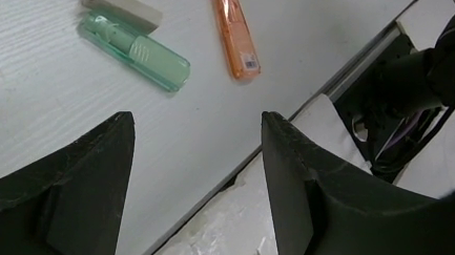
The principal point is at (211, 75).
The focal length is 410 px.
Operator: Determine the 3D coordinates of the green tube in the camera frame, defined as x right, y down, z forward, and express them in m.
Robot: -0.070, -0.029, 0.283
